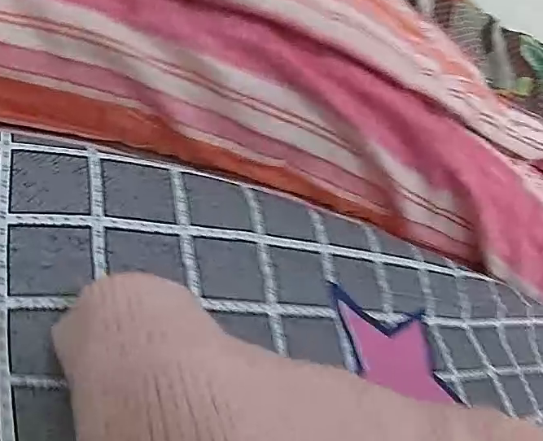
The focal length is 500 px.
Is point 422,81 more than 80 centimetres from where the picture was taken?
No.

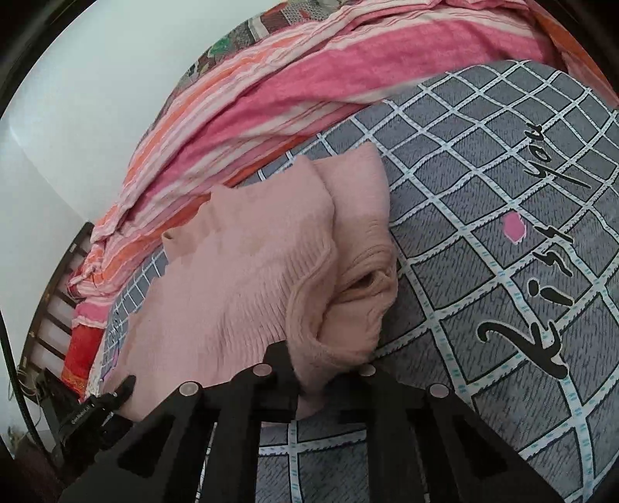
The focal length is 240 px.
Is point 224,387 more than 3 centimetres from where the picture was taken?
Yes.

